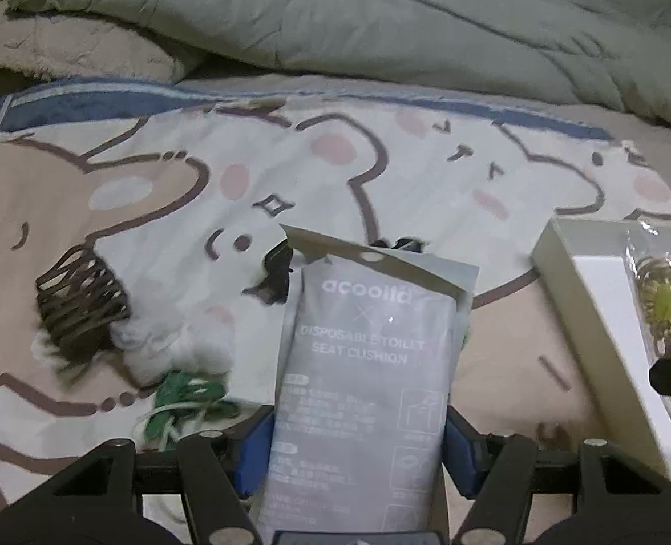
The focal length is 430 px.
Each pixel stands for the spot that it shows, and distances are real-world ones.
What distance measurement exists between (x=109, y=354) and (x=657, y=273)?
0.33 m

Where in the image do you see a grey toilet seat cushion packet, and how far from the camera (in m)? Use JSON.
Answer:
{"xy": [364, 385], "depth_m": 0.129}

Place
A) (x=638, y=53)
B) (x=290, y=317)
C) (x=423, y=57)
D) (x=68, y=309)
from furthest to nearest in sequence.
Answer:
1. (x=638, y=53)
2. (x=423, y=57)
3. (x=68, y=309)
4. (x=290, y=317)

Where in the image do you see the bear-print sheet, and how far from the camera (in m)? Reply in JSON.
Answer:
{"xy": [130, 197], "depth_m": 0.365}

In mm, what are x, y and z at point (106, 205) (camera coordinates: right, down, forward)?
(-215, -67, 356)

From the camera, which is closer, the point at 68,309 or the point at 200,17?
the point at 68,309

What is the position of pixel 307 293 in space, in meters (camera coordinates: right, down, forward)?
(-0.009, 0.007, 0.142)

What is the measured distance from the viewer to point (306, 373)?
0.13 metres

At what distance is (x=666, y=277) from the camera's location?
0.502 feet

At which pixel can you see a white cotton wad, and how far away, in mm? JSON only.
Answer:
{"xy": [170, 345], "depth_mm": 244}

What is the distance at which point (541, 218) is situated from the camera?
1.358 feet

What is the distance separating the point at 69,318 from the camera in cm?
23.3

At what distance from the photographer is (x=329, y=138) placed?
1.402ft

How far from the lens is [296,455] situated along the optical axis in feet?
0.40

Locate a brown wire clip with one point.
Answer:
[79,305]

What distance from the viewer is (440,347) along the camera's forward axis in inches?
5.25

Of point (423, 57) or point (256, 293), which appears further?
point (423, 57)

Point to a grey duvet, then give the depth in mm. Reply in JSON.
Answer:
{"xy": [387, 14], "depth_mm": 583}

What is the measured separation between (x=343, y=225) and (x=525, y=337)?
6.99 inches

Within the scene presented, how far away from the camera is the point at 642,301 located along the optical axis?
157 mm

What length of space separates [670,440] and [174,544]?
1.206 ft

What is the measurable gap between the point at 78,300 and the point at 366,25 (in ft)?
1.82
